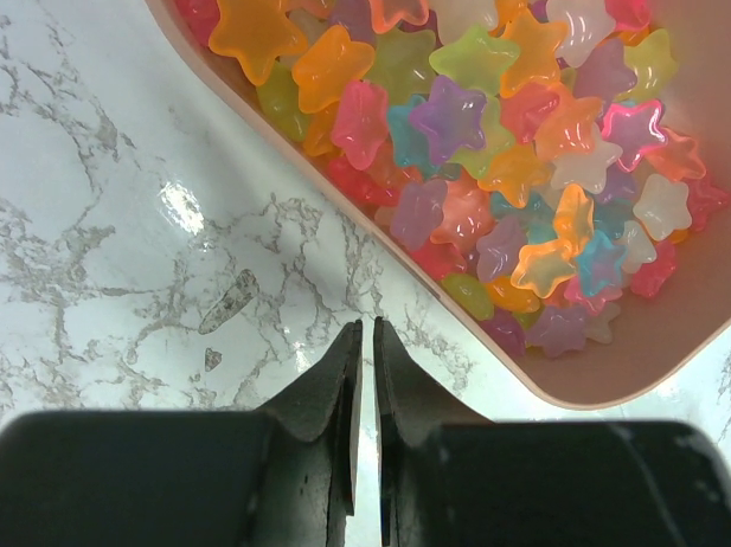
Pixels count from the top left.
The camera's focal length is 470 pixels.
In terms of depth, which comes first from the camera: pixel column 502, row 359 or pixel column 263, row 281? Pixel column 502, row 359.
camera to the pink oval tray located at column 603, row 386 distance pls 0.148m.
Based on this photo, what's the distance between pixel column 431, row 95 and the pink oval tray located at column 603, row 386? 0.106m.
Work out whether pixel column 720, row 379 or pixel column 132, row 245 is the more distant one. Pixel column 720, row 379.
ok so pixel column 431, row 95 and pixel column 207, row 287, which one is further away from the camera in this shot Pixel column 207, row 287.
